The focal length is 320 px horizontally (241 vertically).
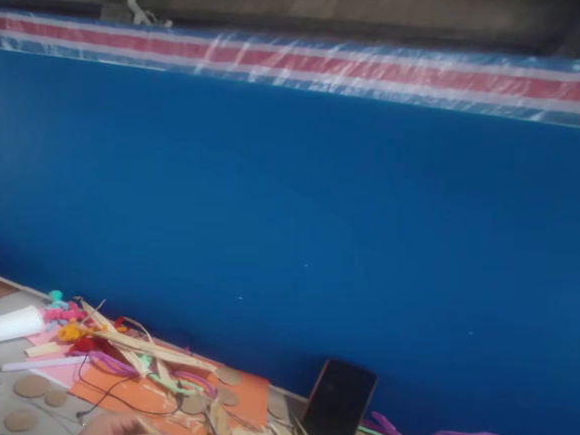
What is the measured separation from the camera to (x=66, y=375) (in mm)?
354

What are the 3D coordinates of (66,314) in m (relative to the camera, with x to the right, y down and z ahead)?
(-0.404, 0.236, 0.481)

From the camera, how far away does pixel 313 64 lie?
250.6cm

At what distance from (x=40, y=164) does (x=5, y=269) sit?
1.038 feet

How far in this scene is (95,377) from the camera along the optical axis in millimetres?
378

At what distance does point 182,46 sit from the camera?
2342mm

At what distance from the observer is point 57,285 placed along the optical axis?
526mm

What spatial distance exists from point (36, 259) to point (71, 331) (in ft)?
0.78

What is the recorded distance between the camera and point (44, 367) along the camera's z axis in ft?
1.14

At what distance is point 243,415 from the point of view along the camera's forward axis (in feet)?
1.48

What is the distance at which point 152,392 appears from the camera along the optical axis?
405 millimetres

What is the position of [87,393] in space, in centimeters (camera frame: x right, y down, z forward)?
(-26.6, 33.3, 34.4)

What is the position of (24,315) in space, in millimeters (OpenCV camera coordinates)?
(-416, 206, 387)

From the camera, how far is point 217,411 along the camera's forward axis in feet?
1.37
